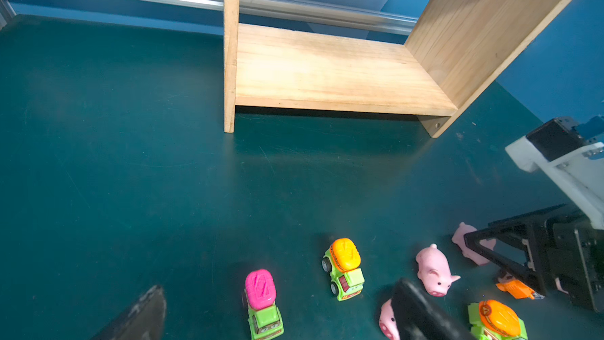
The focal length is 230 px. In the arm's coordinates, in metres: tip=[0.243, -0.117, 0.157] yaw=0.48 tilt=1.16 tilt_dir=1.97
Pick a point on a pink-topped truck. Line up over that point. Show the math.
Pink-topped truck: pixel (261, 303)
Going straight down, the gripper lands at: (243, 332)
Gap right in the picture ≈ 0.011 m
Gap up in the picture ≈ 0.017 m
Picture right, in the arm's axes = (cos(yaw), sin(yaw)) = (cos(0.48), sin(0.48)) = (0.887, 0.462)
Picture up, in the arm's axes = (-sin(yaw), cos(yaw)) = (-0.462, 0.887)
Move = gap right · picture right + gap up · picture up = 0.011 · (0.887, 0.462) + 0.017 · (-0.462, 0.887) = (0.002, 0.020) m
New position = tip + move = (0.243, -0.117) + (0.002, 0.020) = (0.245, -0.097) m
Length of the move = √(0.002² + 0.020²) = 0.02010 m
Lined up before the move (within 0.02 m)? 0.02010 ≥ 0.02, so no
